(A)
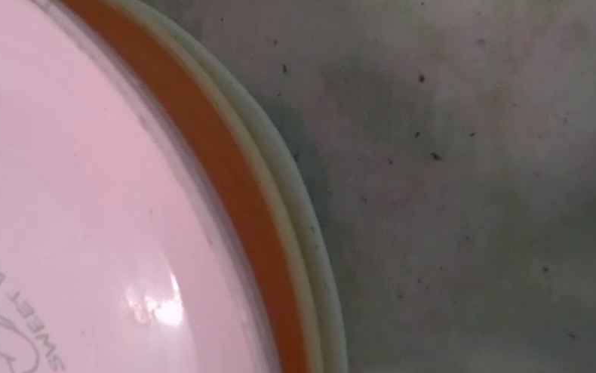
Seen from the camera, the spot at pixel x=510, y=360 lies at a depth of 0.128 metres.
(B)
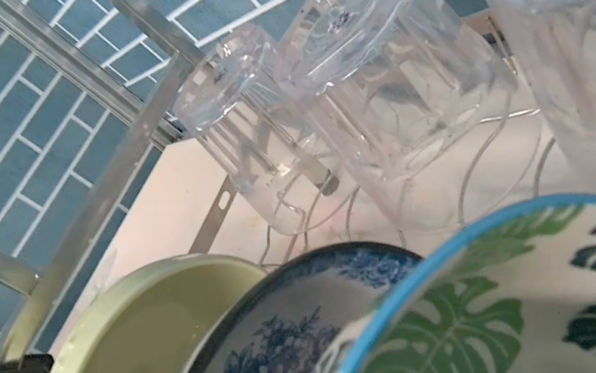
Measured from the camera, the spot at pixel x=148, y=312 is 0.193 metres away.
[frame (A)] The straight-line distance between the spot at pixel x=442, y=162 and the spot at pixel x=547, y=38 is 0.036 metres.
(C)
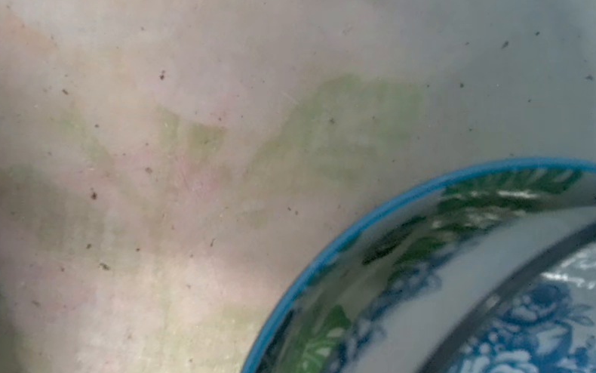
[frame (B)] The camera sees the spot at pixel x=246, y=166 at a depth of 0.282 metres.
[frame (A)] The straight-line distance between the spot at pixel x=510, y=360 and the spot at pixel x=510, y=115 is 0.056 metres.
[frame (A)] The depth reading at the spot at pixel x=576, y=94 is 0.121 metres.
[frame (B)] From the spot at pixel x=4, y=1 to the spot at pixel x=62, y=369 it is 0.635 metres.
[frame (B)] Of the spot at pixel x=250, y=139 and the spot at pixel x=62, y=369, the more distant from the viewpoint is the spot at pixel x=250, y=139.
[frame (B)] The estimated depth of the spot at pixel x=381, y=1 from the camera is 0.185 metres.
